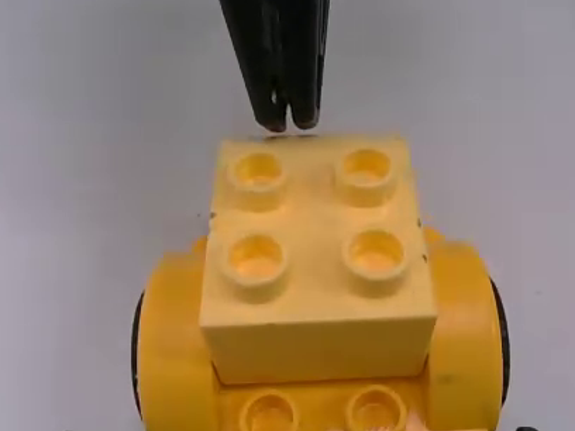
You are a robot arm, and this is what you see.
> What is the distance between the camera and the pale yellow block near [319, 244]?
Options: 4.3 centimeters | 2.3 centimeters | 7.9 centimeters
7.9 centimeters
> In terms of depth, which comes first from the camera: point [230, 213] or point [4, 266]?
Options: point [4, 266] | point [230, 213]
point [230, 213]
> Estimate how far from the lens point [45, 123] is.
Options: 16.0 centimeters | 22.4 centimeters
16.0 centimeters
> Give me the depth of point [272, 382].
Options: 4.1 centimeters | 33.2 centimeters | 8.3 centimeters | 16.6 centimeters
8.3 centimeters
